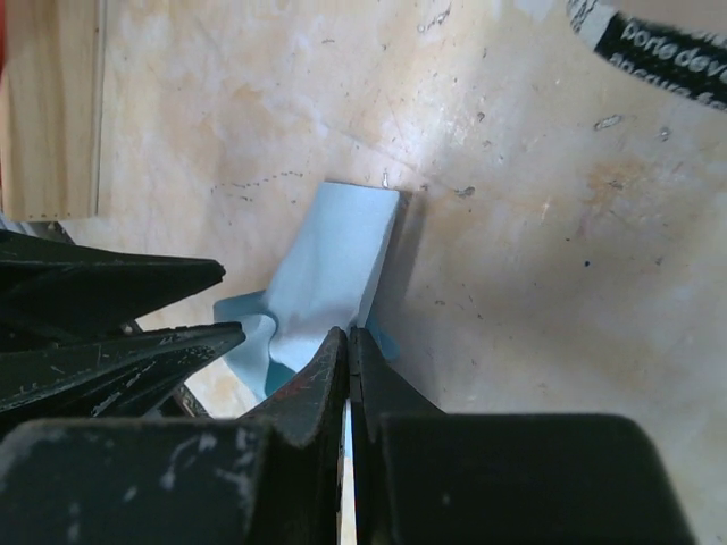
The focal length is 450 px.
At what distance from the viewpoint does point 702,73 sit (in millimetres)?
60

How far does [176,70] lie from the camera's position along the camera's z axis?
23.1 cm

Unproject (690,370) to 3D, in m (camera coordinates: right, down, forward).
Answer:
(0.081, 0.023, 0.109)

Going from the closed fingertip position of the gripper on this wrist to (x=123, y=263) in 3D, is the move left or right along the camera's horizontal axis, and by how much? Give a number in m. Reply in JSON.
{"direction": "left", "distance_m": 0.087}

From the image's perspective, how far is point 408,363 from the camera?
164mm

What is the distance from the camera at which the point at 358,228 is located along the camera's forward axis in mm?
162

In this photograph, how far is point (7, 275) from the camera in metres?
0.146

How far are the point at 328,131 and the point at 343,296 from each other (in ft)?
0.211

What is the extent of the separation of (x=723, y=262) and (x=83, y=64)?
335 mm

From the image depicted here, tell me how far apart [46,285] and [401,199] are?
130mm

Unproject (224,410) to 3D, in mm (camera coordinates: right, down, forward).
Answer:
(-79, 76, 252)

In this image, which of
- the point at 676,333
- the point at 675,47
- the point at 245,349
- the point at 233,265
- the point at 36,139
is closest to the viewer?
the point at 675,47

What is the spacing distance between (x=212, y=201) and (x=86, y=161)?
0.459ft

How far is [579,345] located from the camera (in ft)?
0.409

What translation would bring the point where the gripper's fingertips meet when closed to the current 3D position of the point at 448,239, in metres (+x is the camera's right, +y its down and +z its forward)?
(0.031, -0.032, -0.003)

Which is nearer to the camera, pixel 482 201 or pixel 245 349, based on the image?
pixel 482 201

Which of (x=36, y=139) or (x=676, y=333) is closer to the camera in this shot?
(x=676, y=333)

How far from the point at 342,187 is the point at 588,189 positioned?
8.5cm

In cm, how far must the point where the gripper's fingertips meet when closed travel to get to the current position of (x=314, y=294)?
3.3

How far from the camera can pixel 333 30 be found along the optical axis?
16.3cm

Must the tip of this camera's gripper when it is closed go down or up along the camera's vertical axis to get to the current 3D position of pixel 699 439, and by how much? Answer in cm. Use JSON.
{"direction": "down", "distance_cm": 2.1}

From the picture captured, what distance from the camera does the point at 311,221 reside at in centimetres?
17.9

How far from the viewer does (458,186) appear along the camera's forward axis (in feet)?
0.462

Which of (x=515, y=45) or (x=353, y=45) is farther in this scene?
(x=353, y=45)

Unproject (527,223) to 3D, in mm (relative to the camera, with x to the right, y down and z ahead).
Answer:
(48, -15, 129)

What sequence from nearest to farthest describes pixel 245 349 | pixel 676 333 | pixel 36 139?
pixel 676 333 < pixel 245 349 < pixel 36 139

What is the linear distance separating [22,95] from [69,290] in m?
0.173
